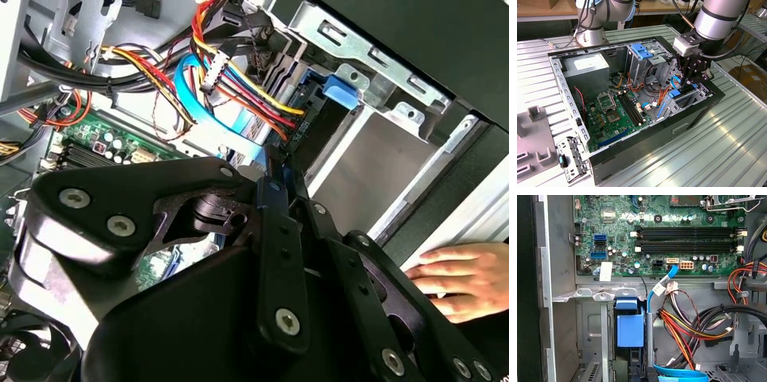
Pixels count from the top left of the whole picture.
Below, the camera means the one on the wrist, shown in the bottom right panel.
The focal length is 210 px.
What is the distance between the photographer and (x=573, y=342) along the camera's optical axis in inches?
11.49

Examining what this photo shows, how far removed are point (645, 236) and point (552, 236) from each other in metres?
0.129

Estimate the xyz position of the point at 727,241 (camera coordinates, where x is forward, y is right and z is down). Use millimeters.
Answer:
(306, 125, -69)

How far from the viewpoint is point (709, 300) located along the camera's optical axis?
32.4 cm

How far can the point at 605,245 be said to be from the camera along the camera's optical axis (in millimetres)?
295

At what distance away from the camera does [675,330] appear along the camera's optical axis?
263mm

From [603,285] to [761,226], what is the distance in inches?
9.63

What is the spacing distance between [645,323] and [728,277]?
0.200 meters

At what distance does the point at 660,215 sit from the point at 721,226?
9.2 centimetres

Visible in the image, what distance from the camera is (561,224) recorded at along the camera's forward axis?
254 millimetres

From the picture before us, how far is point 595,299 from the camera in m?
0.163

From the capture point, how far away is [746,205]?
292mm

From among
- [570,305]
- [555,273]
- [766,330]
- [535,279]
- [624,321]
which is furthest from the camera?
[766,330]

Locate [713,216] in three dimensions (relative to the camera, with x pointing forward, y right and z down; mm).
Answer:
(306, 104, -105)

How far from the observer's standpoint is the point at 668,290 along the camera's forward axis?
307mm

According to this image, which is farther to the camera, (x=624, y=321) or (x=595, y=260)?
(x=595, y=260)

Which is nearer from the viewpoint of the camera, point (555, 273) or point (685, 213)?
point (555, 273)
